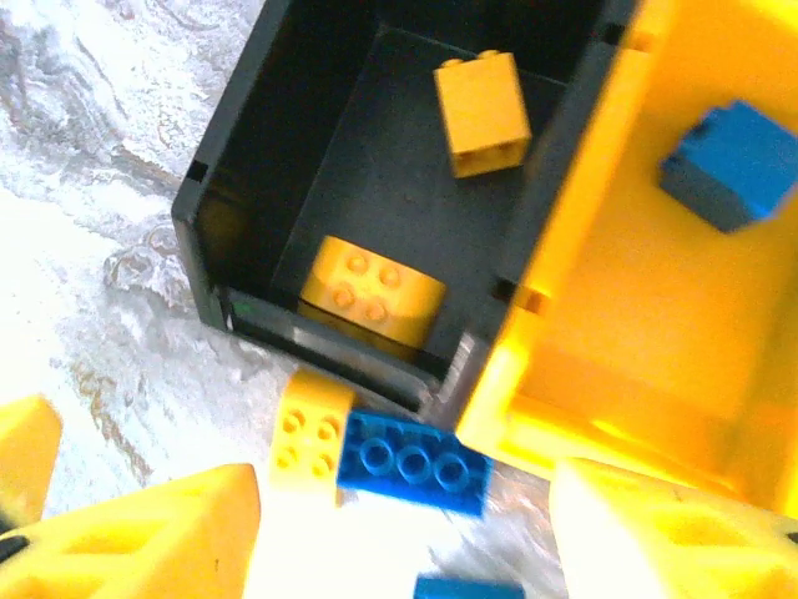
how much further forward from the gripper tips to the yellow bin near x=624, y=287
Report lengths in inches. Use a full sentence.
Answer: For the fingertips to be even with the yellow bin near x=624, y=287, the arm must advance 5.1 inches.
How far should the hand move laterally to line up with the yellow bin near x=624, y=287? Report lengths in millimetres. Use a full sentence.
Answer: Measured left/right from the fingertips, the yellow bin near x=624, y=287 sits 100 millimetres right.
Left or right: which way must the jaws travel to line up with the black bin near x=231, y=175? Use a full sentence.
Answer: With respect to the fingers, the black bin near x=231, y=175 is located on the left.
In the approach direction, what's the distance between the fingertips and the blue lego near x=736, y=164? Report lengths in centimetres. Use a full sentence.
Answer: The along-axis distance from the fingertips to the blue lego near x=736, y=164 works out to 12.2 centimetres.
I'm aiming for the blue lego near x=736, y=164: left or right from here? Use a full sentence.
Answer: To bring the tool in line with the blue lego near x=736, y=164, nudge it right.
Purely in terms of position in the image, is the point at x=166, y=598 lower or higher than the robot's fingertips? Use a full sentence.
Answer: The point at x=166, y=598 is lower in the image.
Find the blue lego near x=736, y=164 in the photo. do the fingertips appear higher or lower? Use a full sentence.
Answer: The fingertips are lower in the photo.
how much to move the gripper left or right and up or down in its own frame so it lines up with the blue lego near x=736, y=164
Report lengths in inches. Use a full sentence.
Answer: To center the blue lego near x=736, y=164 on the tool axis, the gripper moves 5.1 inches right and 1.6 inches up.
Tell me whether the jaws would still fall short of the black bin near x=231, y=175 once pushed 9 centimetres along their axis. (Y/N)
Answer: Y.
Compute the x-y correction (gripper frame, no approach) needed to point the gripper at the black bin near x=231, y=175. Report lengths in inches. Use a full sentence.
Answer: The sideways and vertical offset from the gripper's axis to the black bin near x=231, y=175 is 2.5 inches left and 1.5 inches up.
